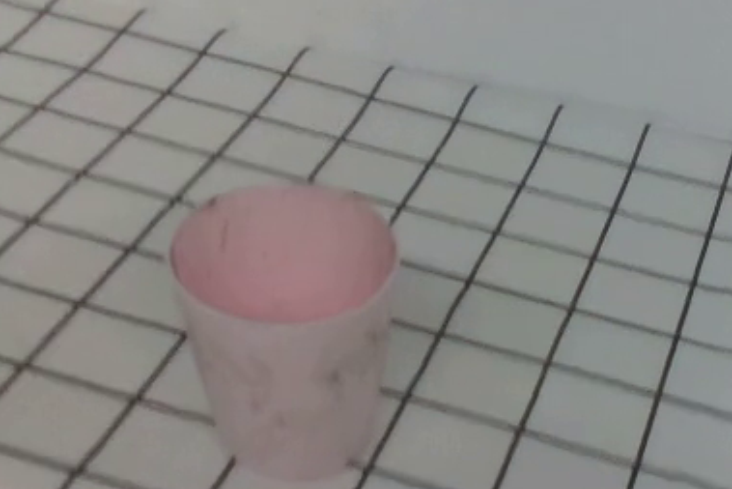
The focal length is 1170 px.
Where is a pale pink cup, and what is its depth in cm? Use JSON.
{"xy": [282, 267], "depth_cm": 42.2}
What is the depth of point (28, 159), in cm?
53.6
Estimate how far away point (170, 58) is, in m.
0.604
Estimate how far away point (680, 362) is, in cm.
49.4
